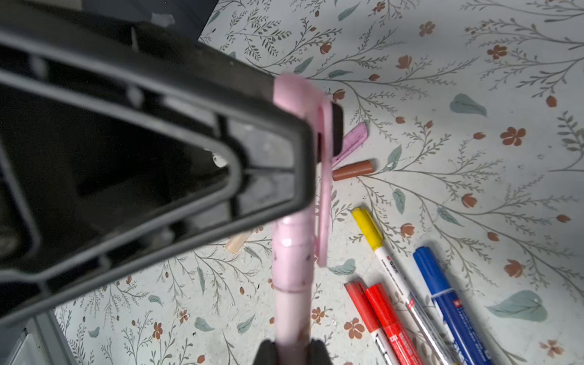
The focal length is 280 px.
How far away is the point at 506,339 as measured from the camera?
187 mm

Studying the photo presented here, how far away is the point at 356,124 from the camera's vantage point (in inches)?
11.93

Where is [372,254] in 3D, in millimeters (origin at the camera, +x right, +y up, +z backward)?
(74, -63, -250)

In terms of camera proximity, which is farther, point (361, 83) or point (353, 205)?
point (361, 83)

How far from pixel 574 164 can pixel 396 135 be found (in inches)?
5.20

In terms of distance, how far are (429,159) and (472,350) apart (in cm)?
14.6

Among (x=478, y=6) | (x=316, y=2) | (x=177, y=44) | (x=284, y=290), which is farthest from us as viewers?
(x=316, y=2)

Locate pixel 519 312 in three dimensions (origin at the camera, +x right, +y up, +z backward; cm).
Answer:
(16.1, -8.6, -18.9)

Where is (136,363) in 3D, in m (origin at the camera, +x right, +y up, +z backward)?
(-0.198, -0.217, -0.341)

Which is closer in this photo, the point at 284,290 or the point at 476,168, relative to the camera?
the point at 284,290

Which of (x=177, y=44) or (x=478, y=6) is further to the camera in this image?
(x=478, y=6)

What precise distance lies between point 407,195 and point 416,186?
1.1 cm

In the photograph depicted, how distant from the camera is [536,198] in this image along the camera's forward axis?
0.206 meters

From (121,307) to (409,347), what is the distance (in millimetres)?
386

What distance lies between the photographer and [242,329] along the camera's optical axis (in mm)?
286

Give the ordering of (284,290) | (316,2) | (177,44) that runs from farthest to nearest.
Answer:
(316,2)
(177,44)
(284,290)

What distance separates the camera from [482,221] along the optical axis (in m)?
0.218

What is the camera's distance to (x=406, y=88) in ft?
0.949

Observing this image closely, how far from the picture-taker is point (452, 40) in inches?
11.11

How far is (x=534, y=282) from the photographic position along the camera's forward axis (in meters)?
0.190

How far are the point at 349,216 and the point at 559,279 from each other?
15.7 cm

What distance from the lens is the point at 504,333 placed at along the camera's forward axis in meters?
0.189

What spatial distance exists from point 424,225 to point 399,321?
0.258ft
